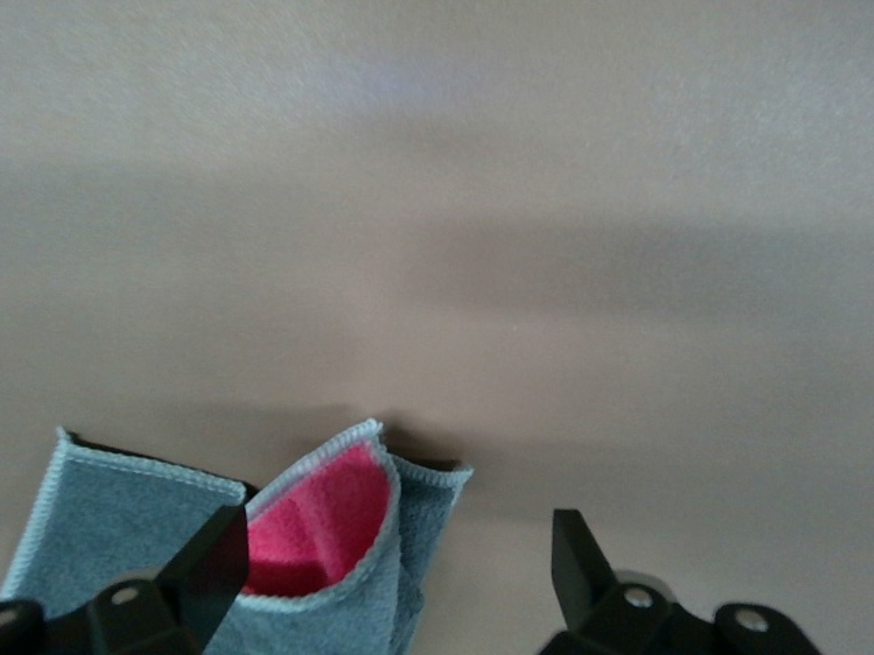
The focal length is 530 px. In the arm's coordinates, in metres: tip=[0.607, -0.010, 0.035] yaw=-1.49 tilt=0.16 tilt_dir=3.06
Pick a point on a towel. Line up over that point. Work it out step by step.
Towel: at (347, 526)
Spot straight below the gripper: (411, 474)
Offset right in the picture ~ -0.018 m
Offset up in the picture ~ -0.003 m
Picture right, in the arm's axes = (cos(yaw), sin(yaw)) = (cos(-1.49), sin(-1.49)) = (0.081, -0.997)
Picture up, in the arm's axes = (-sin(yaw), cos(yaw)) = (0.997, 0.081)
Move = offset right * picture right + offset up * picture up = -0.018 * (0.081, -0.997) + (-0.003) * (0.997, 0.081) = (-0.004, 0.018) m
Goal = tip + move = (0.607, -0.010) + (-0.004, 0.018) = (0.603, 0.008) m
Distance to move = sqrt((-0.004)**2 + 0.018**2) = 0.018 m
Lined up before the move (within 0.02 m)? 0.018 < 0.02, so yes
